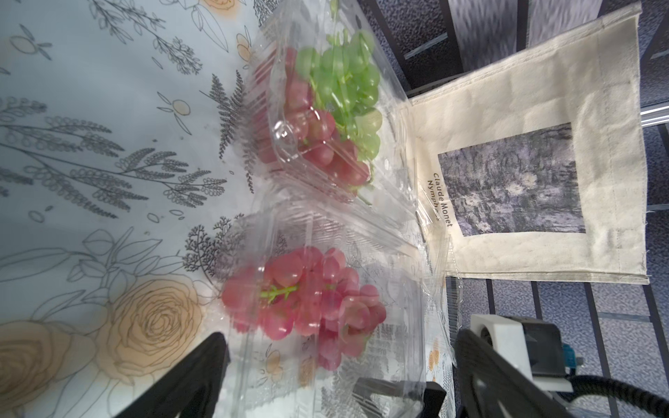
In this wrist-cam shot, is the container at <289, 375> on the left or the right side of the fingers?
Left
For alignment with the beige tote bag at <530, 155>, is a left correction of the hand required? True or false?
False
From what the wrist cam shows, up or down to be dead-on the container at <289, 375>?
Down
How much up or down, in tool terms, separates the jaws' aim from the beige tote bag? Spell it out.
Four millimetres up
